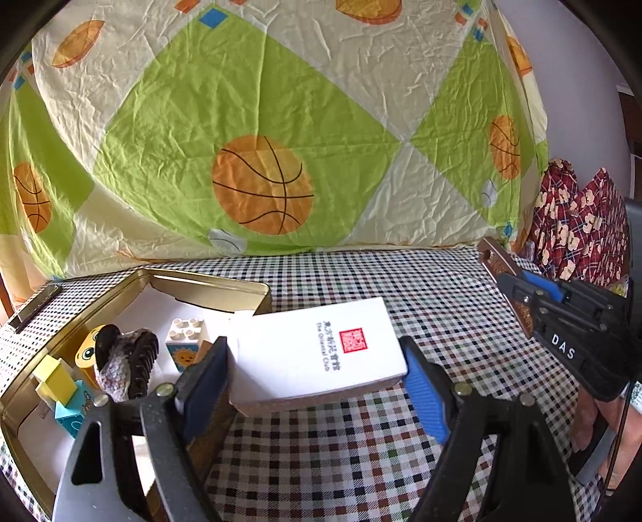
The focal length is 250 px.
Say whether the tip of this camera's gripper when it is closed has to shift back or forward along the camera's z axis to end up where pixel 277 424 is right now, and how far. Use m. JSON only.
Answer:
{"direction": "forward", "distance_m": 0.028}

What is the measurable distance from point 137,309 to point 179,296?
0.201ft

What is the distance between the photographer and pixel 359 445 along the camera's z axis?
143 mm

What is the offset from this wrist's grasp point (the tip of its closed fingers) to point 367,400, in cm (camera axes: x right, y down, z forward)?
(4.4, 6.8, 4.8)

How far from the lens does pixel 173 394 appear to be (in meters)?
0.068

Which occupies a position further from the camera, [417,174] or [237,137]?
[417,174]

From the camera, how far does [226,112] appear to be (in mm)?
283

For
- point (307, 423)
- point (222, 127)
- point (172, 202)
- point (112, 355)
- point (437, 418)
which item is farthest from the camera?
point (172, 202)

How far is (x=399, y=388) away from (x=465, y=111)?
51.1cm

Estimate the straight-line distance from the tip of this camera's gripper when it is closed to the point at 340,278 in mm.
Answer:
237

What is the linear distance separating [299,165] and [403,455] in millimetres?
372

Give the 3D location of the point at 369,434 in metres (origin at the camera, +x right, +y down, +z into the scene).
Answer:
(0.041, 0.118, 0.150)

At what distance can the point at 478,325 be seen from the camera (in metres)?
0.256

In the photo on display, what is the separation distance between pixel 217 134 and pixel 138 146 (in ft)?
0.434

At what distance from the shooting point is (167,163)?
0.972 ft

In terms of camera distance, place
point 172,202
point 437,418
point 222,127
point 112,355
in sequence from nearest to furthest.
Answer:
point 437,418 → point 112,355 → point 222,127 → point 172,202

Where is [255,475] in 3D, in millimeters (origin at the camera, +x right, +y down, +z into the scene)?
(-39, 132, 118)

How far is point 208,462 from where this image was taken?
11.5cm

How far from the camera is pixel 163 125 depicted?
0.874 ft

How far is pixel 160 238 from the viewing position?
1.214ft

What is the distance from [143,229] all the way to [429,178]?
0.527 metres

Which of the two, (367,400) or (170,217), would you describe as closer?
(367,400)

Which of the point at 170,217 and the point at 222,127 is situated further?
the point at 170,217

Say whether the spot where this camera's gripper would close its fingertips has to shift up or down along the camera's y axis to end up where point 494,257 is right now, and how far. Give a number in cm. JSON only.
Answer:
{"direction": "up", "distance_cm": 5.0}

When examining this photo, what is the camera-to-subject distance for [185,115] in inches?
10.53

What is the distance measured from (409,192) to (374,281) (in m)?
0.182

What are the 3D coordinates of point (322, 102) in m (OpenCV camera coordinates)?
(0.013, -0.260, 0.306)
